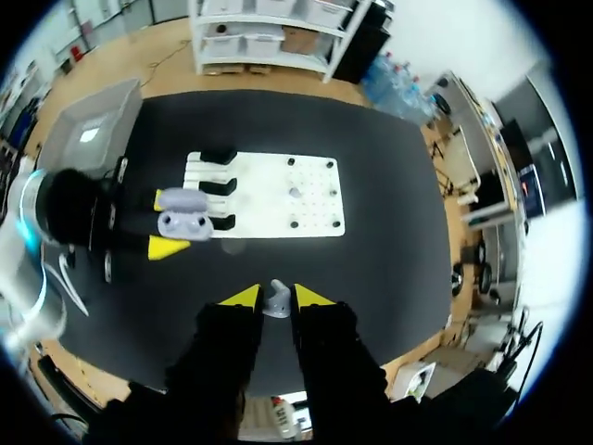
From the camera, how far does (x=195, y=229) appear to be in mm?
153

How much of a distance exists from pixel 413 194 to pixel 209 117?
52.3 centimetres

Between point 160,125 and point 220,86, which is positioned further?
point 220,86

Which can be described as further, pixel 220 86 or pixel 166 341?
pixel 220 86

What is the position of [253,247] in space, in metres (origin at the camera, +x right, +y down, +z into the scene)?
(-0.052, 0.054, 0.326)

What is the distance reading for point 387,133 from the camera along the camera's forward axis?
45.5cm

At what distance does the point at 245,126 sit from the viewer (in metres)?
0.373

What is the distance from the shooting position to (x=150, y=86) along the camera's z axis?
45.97 inches

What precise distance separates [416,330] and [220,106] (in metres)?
0.720

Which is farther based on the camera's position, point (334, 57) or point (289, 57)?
point (289, 57)

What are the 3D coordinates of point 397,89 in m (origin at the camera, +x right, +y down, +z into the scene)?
(0.925, -1.043, 1.163)

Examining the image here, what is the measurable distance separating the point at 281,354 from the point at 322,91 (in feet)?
5.938

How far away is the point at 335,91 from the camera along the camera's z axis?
1.480 metres

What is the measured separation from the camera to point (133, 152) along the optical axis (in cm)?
31.4

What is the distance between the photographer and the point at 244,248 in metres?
0.322

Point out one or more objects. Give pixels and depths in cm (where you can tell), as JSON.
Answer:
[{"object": "earbud case", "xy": [183, 223], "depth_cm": 15.2}, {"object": "small grey earbud", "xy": [276, 307]}]

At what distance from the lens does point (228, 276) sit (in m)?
0.307

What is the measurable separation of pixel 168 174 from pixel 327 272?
0.350 metres
